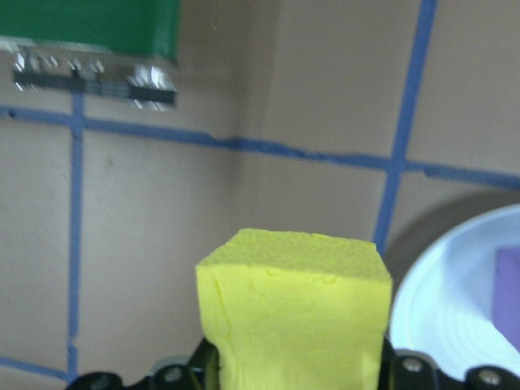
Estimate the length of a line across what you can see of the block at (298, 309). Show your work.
Actual size ≈ 5.8 cm
Edge pixels: (199, 309), (389, 309)
Size in pixels = 389 − 199 = 190 px
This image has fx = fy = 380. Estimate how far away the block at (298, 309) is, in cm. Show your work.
Depth = focal length × actual size / size in pixels = 380 × 5.8 / 190 = 11.6 cm
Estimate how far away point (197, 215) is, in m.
0.296
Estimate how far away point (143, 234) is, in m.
0.307
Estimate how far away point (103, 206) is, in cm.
30.8
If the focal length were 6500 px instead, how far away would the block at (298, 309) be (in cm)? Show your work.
Depth = focal length × actual size / size in pixels = 6500 × 5.8 / 190 = 198.4 cm
